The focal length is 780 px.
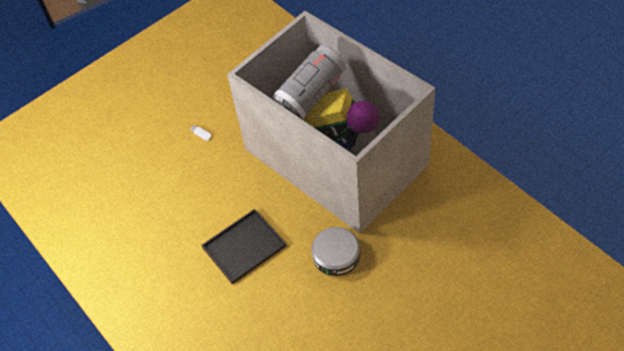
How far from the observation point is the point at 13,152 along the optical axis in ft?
5.248

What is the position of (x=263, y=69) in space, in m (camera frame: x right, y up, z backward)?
(-0.089, 0.194, -1.442)

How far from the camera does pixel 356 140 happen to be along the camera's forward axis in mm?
1546

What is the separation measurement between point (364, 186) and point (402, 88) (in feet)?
0.630

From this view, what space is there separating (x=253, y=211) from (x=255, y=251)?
0.083 m

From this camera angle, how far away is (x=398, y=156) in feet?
4.483

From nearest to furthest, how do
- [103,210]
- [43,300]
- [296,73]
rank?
[296,73]
[103,210]
[43,300]

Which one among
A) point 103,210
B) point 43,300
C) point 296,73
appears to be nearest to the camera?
point 296,73

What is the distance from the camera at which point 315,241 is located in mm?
1385

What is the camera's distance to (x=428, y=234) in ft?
4.647

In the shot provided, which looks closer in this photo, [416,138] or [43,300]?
[416,138]

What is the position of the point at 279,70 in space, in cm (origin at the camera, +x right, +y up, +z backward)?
(-6.1, 19.7, -148.4)

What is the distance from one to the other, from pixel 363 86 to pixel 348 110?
0.431 feet

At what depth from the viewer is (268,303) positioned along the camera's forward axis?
136.0 cm

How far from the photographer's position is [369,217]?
4.656 ft

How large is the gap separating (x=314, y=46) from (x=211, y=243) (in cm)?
42.1

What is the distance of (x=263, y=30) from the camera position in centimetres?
174.6

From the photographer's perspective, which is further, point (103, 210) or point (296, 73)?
point (103, 210)

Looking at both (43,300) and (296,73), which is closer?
(296,73)

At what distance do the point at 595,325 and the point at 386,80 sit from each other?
1.766ft

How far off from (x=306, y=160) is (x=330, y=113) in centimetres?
9.4

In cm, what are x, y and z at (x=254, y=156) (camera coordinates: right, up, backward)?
(-11.3, 3.8, -154.7)

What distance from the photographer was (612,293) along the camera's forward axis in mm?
1326
